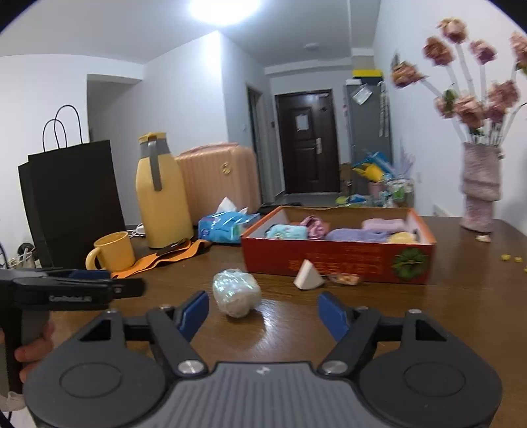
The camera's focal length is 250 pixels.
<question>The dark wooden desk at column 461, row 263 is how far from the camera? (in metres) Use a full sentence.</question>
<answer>The dark wooden desk lies at roughly 0.358 m from the camera.</answer>
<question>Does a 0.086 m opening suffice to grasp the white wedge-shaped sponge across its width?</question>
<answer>Yes</answer>
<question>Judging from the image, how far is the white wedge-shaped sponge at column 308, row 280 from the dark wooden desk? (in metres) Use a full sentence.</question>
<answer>From the white wedge-shaped sponge to the dark wooden desk it is 0.313 m.</answer>
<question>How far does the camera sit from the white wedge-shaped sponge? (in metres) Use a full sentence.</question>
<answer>The depth of the white wedge-shaped sponge is 0.369 m.</answer>
